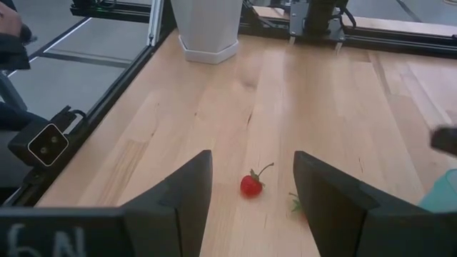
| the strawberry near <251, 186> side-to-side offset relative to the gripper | 1.7 centimeters right |
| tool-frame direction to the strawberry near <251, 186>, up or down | down |
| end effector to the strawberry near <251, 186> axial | 14.1 centimeters |
